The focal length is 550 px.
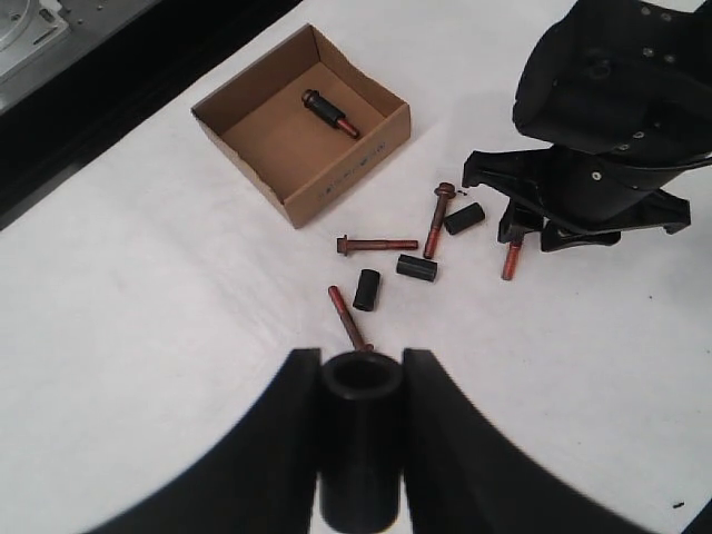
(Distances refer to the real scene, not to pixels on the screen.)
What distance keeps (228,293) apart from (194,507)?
0.456 m

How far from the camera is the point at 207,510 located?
0.205 ft

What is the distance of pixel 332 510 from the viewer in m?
0.109

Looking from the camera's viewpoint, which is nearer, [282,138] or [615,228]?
[615,228]

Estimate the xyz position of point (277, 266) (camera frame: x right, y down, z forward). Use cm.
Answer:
(-7.4, 2.2, 51.4)

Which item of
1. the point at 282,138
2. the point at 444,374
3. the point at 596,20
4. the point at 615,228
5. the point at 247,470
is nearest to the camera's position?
the point at 247,470

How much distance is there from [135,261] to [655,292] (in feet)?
1.543

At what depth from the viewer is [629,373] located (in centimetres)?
43.6

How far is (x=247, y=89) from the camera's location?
0.557 metres

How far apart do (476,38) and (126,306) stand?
45.2 cm

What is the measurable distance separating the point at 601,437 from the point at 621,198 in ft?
0.681

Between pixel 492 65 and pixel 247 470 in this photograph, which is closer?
pixel 247 470

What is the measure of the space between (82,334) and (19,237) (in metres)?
0.144

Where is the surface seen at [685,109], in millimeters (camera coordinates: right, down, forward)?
(139, -57, 235)

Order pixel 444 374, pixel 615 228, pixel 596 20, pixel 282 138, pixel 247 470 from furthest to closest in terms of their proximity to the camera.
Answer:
pixel 282 138 → pixel 615 228 → pixel 596 20 → pixel 444 374 → pixel 247 470

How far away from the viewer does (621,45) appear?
9.04 inches

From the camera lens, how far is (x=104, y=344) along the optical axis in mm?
502

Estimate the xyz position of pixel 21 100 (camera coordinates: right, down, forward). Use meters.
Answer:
(-0.354, -0.151, 0.586)

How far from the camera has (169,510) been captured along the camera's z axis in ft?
0.205

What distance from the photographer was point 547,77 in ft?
0.807

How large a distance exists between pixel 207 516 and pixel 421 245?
1.483 ft

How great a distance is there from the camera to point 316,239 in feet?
1.707

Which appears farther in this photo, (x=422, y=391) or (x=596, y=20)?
(x=596, y=20)
